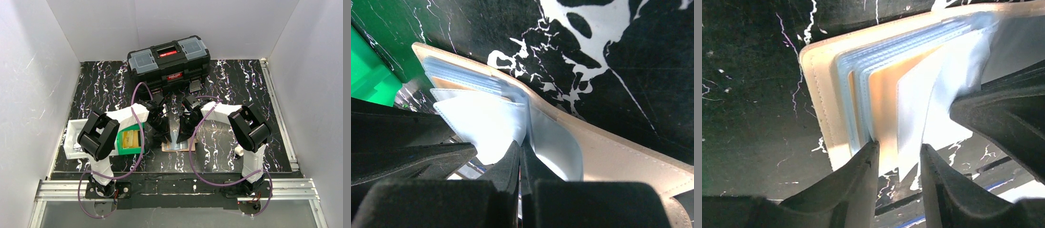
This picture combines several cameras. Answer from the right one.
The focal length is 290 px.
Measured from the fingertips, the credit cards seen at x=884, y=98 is 3.4 cm away.
